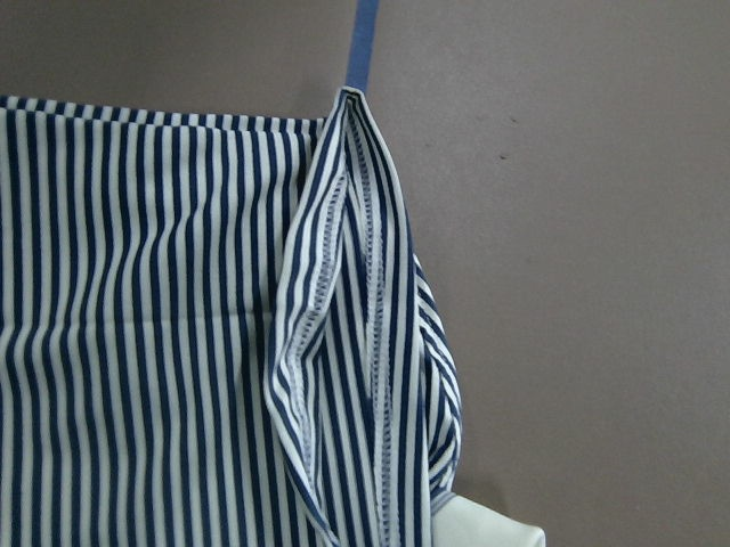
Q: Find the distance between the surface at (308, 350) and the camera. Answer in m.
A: 0.201 m
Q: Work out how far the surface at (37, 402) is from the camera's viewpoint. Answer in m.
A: 0.183 m
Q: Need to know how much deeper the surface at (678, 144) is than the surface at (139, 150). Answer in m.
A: 0.071 m
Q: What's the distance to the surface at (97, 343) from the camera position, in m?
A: 0.189 m
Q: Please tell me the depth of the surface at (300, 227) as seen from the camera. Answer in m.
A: 0.205 m
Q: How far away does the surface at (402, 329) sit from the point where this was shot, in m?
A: 0.205 m
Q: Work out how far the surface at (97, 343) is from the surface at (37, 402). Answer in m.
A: 0.028 m
